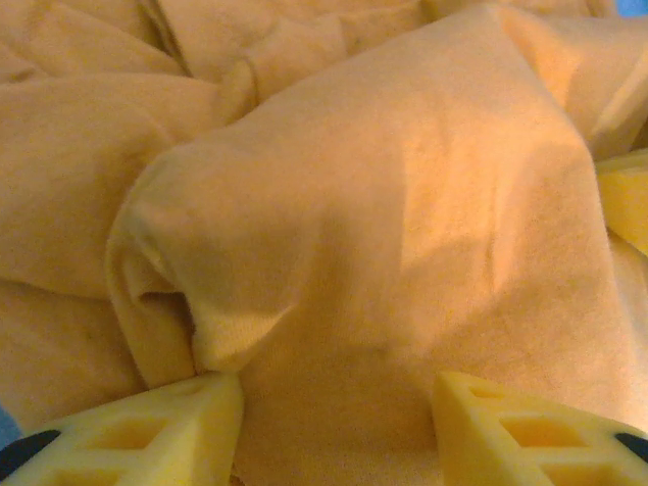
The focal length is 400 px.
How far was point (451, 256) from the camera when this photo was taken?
97 millimetres

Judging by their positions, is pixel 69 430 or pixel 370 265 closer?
pixel 69 430

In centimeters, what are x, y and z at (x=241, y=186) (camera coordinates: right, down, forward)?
(-1.6, -1.1, 7.6)

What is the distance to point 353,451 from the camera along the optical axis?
0.091 metres

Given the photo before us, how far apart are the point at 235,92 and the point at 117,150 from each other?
31 mm

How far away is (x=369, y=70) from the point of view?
93 mm

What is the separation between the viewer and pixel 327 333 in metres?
0.090

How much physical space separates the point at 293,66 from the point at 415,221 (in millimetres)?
52

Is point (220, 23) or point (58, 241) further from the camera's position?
point (220, 23)

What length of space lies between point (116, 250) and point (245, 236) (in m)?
0.025

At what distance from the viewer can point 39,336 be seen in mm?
79

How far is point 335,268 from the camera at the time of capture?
8.8 cm

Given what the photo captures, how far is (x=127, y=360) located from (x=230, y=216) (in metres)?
0.040

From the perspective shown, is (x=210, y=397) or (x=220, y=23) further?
(x=220, y=23)

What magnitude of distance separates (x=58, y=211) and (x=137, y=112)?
0.027 metres

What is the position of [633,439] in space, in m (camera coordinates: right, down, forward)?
(0.048, 0.030, 0.060)

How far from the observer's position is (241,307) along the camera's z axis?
8.0cm

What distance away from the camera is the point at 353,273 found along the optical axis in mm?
89

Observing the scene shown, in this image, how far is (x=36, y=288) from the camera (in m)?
0.081

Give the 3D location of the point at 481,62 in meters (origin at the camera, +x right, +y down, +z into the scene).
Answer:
(0.040, -0.046, 0.101)
